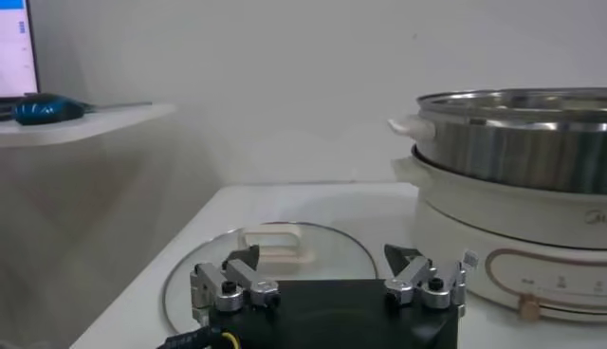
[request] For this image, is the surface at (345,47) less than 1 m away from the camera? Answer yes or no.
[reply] yes
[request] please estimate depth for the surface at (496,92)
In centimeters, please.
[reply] about 49 cm
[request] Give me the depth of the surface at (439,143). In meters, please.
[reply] about 0.35 m
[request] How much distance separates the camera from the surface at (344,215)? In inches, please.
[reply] about 23 in
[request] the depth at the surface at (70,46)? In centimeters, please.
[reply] about 71 cm
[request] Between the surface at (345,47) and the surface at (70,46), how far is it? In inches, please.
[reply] about 25 in
